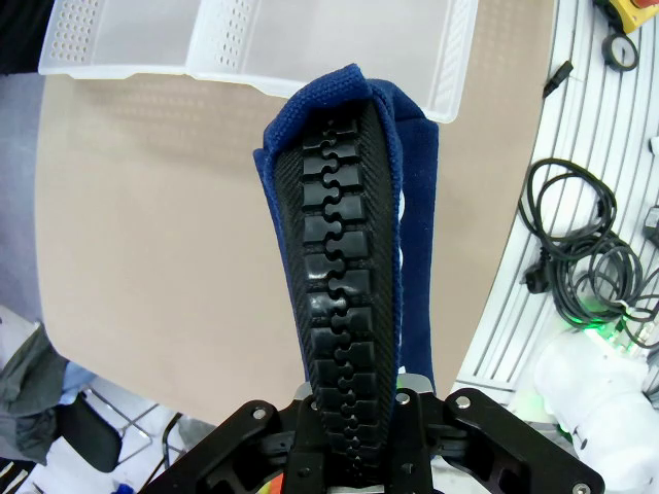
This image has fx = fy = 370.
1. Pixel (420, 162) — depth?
14.1 centimetres
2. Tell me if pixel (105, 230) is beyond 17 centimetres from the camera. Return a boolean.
true
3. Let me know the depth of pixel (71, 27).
29.6 centimetres
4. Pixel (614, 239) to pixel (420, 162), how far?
46.7 centimetres
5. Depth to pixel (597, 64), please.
38.5 centimetres
